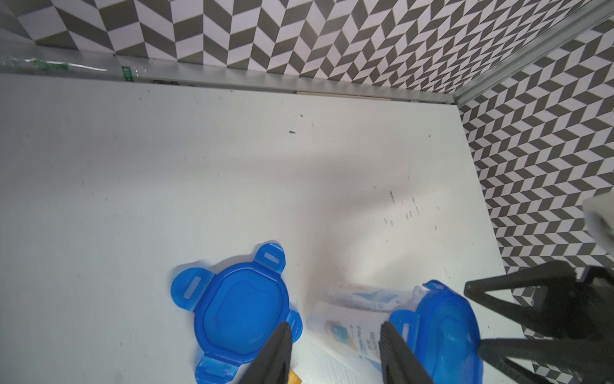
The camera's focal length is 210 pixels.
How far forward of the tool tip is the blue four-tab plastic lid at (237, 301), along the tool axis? 8.7cm
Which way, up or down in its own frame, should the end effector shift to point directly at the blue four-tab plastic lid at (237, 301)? down
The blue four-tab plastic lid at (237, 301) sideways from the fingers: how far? left: 8.8cm
